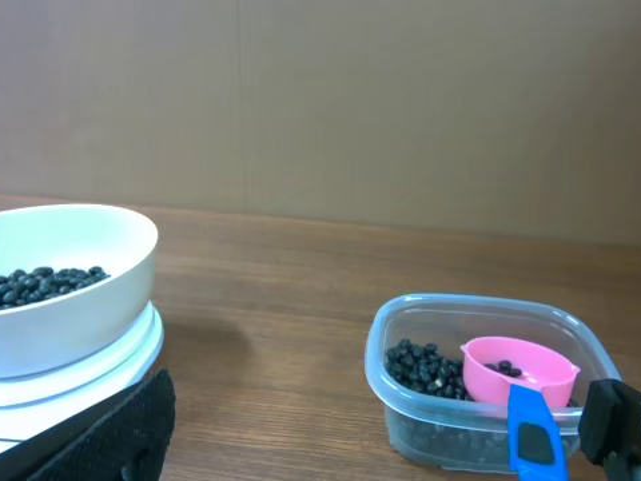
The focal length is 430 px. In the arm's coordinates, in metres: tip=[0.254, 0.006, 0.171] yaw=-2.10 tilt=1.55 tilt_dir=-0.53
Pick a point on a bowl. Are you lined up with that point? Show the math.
Bowl: pixel (26, 340)
Where the gripper would land if lowered straight down: below the picture
Offset right in the picture ≈ -0.205 m
Offset up in the picture ≈ 0.129 m
Picture right, in the arm's axes = (cos(yaw), sin(yaw)) = (cos(-2.10), sin(-2.10)) = (-0.505, -0.863)
Picture up, in the arm's axes = (-sin(yaw), cos(yaw)) = (0.863, -0.505)
Move = offset right × picture right + offset up × picture up = -0.205 × (-0.505, -0.863) + 0.129 × (0.863, -0.505) = (0.215, 0.112) m
Goal = tip + move = (0.254, 0.006) + (0.215, 0.112) = (0.469, 0.118) m
Length of the move = √(0.215² + 0.112²) = 0.242 m
Lined up (within 0.02 m)? 0.242 ≥ 0.02, so no
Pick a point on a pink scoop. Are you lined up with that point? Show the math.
Pink scoop: pixel (494, 349)
Where the gripper would land if lowered straight down: below the picture
Offset right in the picture ≈ 0.091 m
Offset up in the picture ≈ 0.187 m
Picture right, in the arm's axes = (cos(yaw), sin(yaw)) = (cos(-2.10), sin(-2.10)) = (-0.505, -0.863)
Picture up, in the arm's axes = (-sin(yaw), cos(yaw)) = (0.863, -0.505)
Move = offset right × picture right + offset up × picture up = 0.091 × (-0.505, -0.863) + 0.187 × (0.863, -0.505) = (0.115, -0.173) m
Goal = tip + move = (0.254, 0.006) + (0.115, -0.173) = (0.369, -0.167) m
Length of the move = √(0.115² + (-0.173)²) = 0.208 m
Lined up (within 0.02 m)? 0.208 ≥ 0.02, so no
